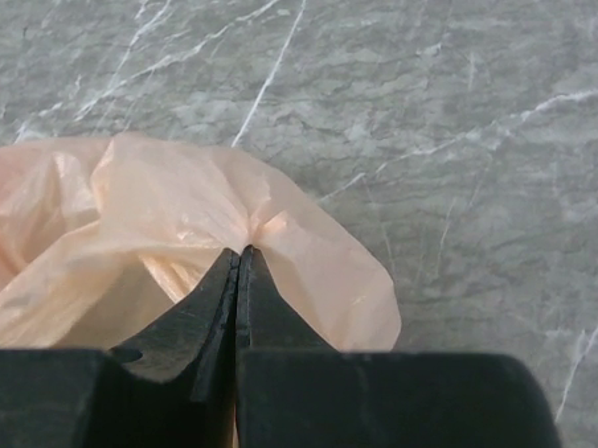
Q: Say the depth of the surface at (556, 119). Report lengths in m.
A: approximately 0.327 m
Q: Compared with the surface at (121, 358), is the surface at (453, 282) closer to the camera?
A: no
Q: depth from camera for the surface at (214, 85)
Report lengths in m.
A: approximately 0.348 m
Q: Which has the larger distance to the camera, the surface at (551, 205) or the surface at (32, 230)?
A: the surface at (551, 205)
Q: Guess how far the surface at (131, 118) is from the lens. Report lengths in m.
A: approximately 0.345 m
